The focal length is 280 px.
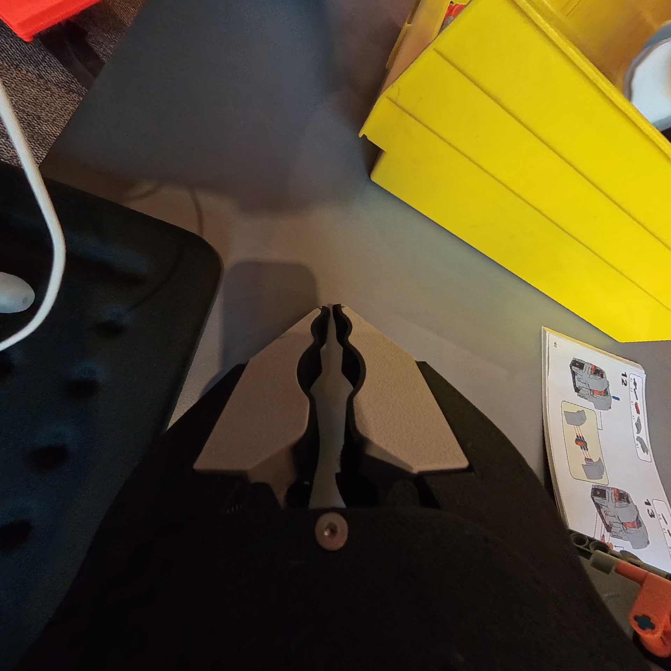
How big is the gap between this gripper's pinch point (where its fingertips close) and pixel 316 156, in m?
0.100

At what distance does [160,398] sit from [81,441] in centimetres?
2.5

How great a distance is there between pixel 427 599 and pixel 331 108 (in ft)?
0.781

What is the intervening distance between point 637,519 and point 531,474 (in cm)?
23.9

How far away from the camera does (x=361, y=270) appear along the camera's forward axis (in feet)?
0.558

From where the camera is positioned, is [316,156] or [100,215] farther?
[316,156]

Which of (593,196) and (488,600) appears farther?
(593,196)

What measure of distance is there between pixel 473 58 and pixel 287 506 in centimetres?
19.9

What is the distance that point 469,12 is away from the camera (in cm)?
9.6

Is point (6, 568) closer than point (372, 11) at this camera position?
Yes

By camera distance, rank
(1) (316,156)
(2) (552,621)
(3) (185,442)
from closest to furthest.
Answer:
(2) (552,621), (3) (185,442), (1) (316,156)

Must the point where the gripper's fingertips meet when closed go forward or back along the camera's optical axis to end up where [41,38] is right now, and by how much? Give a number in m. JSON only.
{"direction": "forward", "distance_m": 0.628}

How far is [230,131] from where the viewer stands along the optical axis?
0.514 ft

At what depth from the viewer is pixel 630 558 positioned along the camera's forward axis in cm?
11.6

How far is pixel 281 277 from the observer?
0.151m

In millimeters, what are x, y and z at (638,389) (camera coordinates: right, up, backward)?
(265, -47, -247)

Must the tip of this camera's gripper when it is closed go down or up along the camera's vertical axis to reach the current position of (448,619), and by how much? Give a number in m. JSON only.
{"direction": "down", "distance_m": 0.054}

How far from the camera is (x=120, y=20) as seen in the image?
87.1cm

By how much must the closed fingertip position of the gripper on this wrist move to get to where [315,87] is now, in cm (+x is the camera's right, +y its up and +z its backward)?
(-1.2, 14.9, -3.1)

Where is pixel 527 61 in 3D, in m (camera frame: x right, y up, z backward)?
(0.069, 0.099, -0.102)

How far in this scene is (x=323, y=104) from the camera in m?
0.184

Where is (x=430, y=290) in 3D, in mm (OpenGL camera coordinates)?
(63, 30, -187)

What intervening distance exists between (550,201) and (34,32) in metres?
1.251

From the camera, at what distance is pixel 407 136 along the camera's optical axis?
146mm

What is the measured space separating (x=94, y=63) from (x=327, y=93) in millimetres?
1131

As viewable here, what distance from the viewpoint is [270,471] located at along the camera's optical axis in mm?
66

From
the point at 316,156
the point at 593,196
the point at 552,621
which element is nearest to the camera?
the point at 552,621
